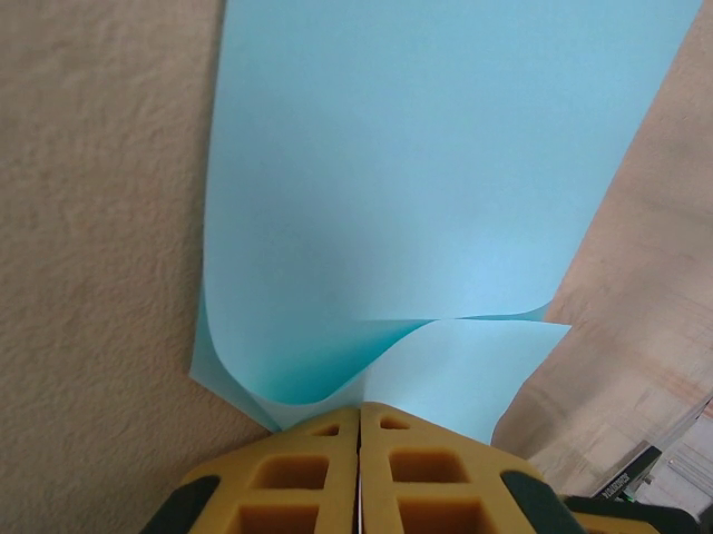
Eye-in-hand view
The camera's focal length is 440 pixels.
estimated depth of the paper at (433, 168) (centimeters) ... 7
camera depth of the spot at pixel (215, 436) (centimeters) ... 7
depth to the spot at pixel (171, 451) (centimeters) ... 7
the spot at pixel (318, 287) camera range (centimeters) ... 7
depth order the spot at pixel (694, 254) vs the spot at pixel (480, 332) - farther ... spot at pixel (694, 254)
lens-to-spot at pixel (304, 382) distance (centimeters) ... 8
